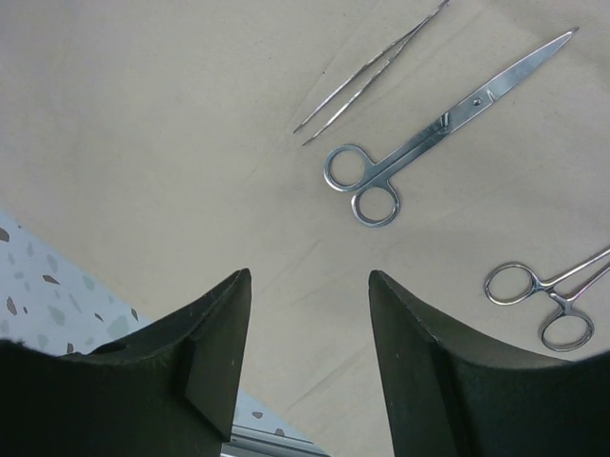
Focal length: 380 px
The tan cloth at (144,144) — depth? Roughly 25.1 centimetres
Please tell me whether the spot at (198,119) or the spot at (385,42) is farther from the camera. The spot at (198,119)
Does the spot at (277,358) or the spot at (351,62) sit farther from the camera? The spot at (277,358)
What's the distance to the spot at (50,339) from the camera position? Roughly 36.5 centimetres
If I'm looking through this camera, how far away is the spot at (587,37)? Roughly 16.5 centimetres
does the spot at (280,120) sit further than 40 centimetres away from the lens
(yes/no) No
